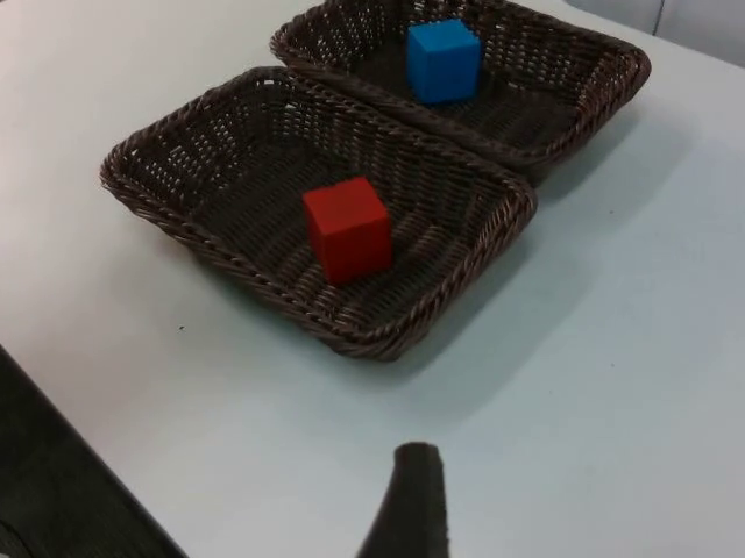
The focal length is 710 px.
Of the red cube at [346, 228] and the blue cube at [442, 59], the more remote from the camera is the blue cube.
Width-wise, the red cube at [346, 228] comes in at 2.3 inches.
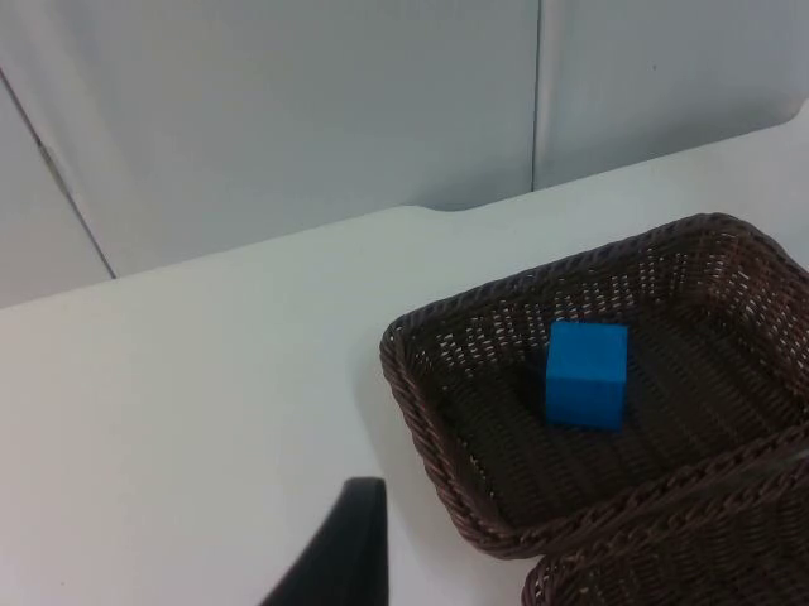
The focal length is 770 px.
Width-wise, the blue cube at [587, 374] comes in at 1.9 inches.
